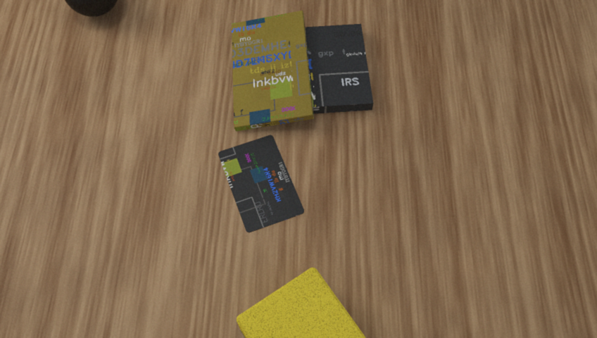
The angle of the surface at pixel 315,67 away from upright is 90 deg.
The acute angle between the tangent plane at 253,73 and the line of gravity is 80 deg.
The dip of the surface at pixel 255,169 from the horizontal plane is 0 deg.
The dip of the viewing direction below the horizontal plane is 62 deg.
